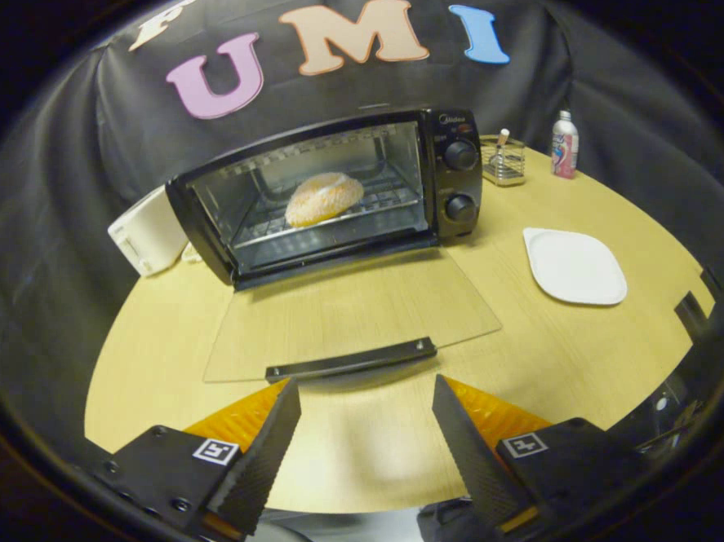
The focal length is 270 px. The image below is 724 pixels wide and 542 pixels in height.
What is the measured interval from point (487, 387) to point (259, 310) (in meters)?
0.270

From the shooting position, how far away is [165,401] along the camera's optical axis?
0.711 feet

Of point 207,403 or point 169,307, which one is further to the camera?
point 169,307

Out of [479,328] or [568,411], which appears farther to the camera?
[479,328]

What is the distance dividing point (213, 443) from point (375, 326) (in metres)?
0.216

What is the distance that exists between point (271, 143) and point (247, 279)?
0.661 feet

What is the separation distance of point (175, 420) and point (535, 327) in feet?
1.346

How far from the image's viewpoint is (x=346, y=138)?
23.7cm

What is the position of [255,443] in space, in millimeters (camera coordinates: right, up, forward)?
(-40, -72, 72)

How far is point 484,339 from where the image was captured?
0.231 metres

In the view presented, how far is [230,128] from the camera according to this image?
576 mm

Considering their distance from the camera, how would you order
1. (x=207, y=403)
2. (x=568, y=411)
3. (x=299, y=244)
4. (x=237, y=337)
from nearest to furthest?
(x=568, y=411), (x=207, y=403), (x=237, y=337), (x=299, y=244)

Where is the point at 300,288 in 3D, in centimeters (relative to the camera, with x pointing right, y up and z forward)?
(-7.7, -2.4, 33.1)

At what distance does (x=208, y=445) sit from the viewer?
0.059m

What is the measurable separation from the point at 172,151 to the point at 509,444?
944 millimetres

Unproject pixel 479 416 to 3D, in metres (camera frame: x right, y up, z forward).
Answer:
(0.050, -0.071, 0.090)

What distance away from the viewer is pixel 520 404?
170mm

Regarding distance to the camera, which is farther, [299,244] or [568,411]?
[299,244]

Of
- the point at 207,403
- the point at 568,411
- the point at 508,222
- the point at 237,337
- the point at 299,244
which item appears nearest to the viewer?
the point at 568,411

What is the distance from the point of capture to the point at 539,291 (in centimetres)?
26.1

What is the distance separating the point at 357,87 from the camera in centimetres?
54.5

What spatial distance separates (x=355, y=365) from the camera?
0.632 feet

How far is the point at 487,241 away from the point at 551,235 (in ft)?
0.334
